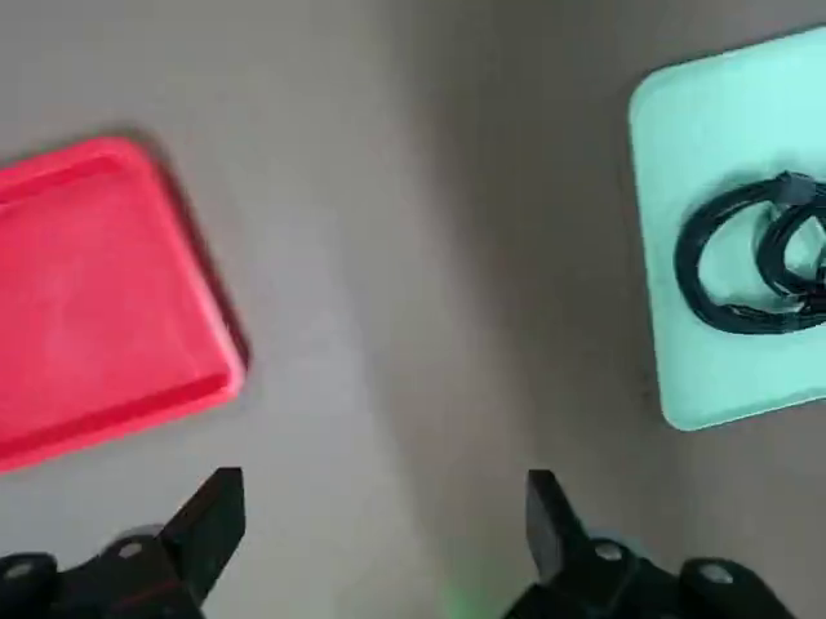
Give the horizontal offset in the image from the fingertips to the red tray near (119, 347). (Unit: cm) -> 28.8 cm to the left
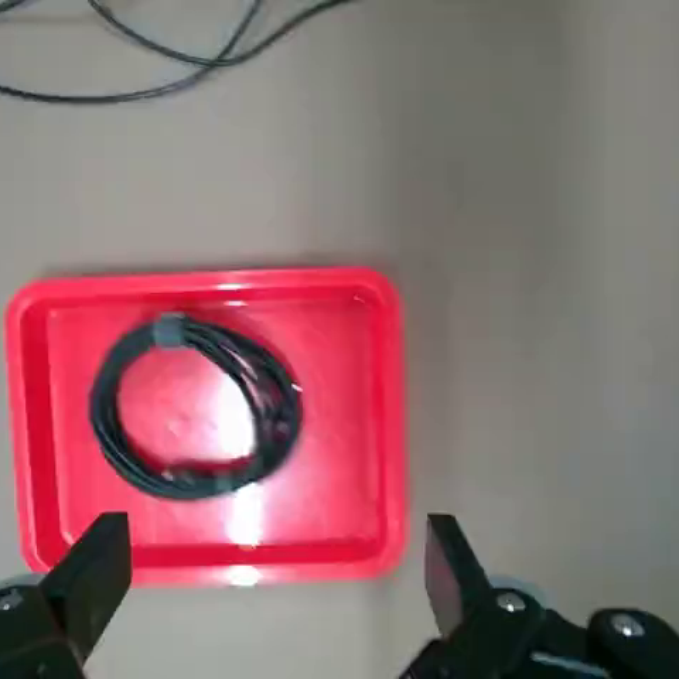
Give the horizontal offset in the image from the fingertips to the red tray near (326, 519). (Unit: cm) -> 1.6 cm to the right
